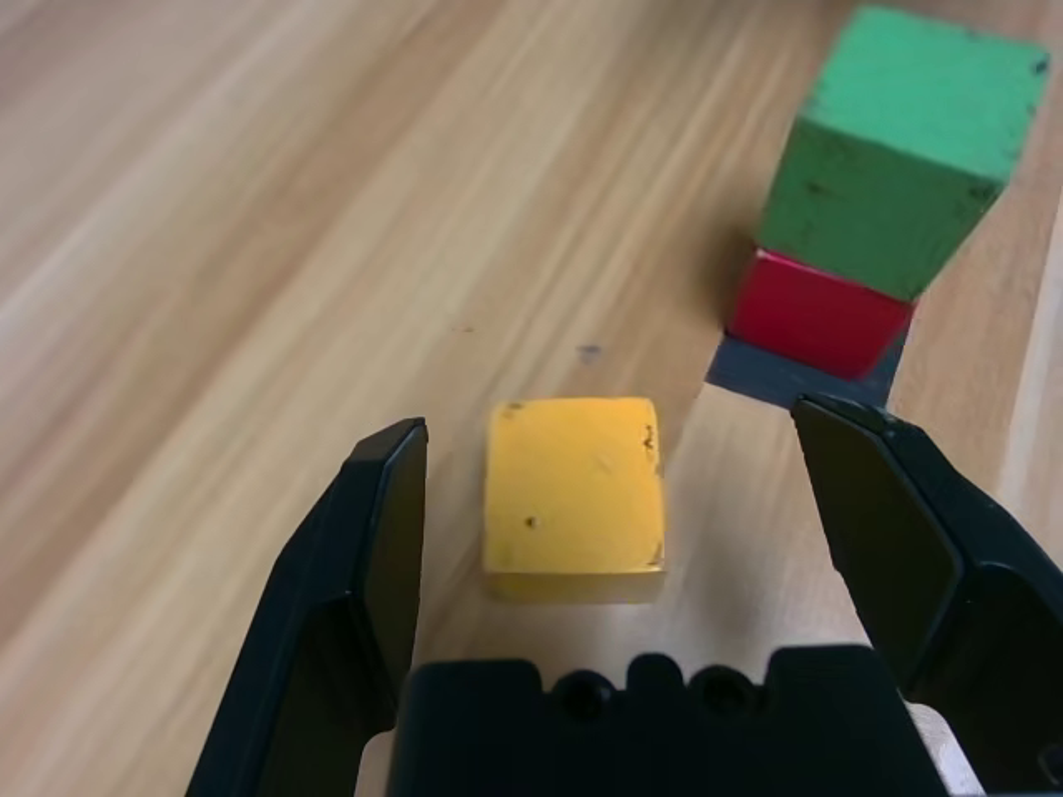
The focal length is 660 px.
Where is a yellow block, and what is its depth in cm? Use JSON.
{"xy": [575, 518], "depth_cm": 13.8}
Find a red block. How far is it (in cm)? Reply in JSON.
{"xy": [821, 314], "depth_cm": 17.0}
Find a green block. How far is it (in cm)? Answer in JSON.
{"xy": [897, 151], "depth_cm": 12.7}
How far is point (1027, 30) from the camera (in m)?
0.246
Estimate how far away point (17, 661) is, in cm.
16.2
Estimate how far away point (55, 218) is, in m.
0.226
